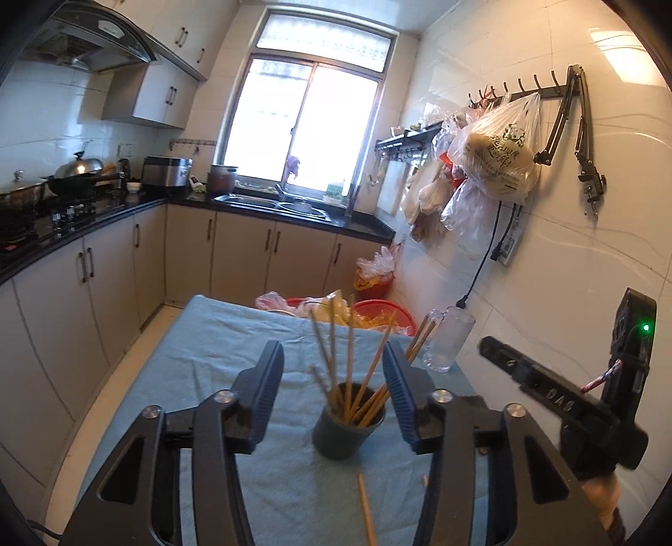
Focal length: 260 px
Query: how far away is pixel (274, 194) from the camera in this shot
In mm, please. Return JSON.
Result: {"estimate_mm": 1836}
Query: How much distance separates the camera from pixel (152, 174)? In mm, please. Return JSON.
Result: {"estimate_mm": 1194}
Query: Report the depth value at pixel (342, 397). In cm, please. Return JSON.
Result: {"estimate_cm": 32.2}
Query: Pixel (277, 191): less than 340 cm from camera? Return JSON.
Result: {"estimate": true}
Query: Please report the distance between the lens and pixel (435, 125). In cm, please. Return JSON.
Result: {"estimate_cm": 91.8}
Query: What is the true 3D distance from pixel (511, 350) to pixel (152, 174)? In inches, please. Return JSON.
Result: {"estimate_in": 69.4}
